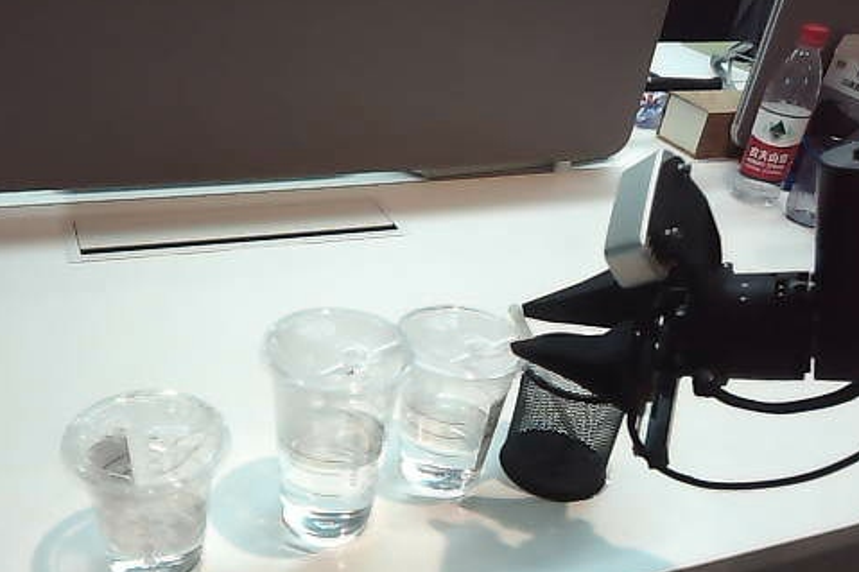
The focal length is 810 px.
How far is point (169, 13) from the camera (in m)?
0.894
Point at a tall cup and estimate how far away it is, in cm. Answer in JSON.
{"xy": [338, 361], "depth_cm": 49.5}
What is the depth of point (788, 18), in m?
1.146
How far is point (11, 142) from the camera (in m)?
0.927
